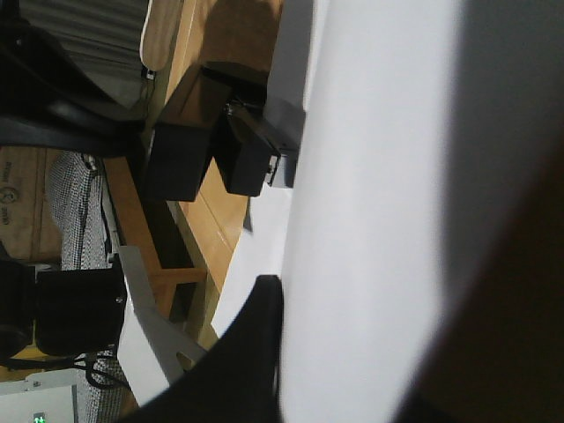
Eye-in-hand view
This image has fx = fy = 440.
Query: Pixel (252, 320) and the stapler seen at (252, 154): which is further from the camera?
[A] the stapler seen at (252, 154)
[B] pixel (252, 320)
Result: A
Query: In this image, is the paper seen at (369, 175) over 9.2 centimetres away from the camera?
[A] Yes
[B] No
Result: B
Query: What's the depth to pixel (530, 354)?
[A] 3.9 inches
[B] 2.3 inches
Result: A
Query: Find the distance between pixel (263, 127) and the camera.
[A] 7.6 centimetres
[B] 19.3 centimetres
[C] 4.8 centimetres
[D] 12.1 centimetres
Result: B
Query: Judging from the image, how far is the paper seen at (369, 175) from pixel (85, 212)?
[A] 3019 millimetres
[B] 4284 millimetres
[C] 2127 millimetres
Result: C
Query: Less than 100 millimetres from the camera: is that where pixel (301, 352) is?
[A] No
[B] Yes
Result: B
